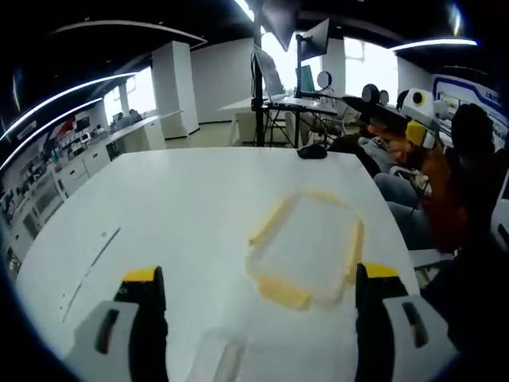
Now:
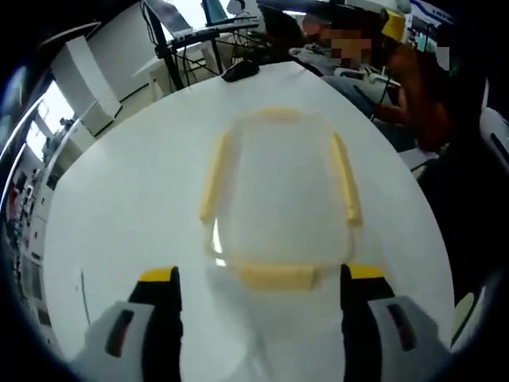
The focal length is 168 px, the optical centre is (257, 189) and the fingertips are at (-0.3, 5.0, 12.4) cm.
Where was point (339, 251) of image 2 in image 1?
[330, 291]
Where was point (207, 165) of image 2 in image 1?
[266, 213]
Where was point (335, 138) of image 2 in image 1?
[358, 224]
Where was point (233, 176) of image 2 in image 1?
[281, 226]
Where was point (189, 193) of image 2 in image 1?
[247, 224]
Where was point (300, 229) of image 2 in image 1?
[311, 269]
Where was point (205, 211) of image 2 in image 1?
[255, 238]
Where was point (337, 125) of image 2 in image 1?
[366, 217]
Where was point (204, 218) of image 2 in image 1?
[252, 242]
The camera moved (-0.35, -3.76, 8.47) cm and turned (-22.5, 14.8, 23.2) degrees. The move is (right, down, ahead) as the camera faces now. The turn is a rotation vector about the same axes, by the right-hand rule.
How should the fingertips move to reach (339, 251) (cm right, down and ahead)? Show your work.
Same point in image 1: (330, 291)
Lens distortion: too large to triangulate
Estimated depth ≈ 13.5 cm
Right of the camera ≈ 7.5 cm
Down from the camera ≈ 5.7 cm
Offset = (right, down, depth) − fingertips = (7.5, 5.7, 13.5) − (-0.3, 5.0, 12.4) = (7.8, 0.7, 1.1) cm
Is that point where the fingertips would close? no
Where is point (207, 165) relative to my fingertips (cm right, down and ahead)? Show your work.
Same point in image 1: (266, 213)
Lens distortion: too large to triangulate
Estimated depth ≈ 20.9 cm
Right of the camera ≈ -6.6 cm
Down from the camera ≈ -3.2 cm
Offset = (right, down, depth) − fingertips = (-6.6, -3.2, 20.9) − (-0.3, 5.0, 12.4) = (-6.3, -8.2, 8.5) cm
Is that point where the fingertips would close? no
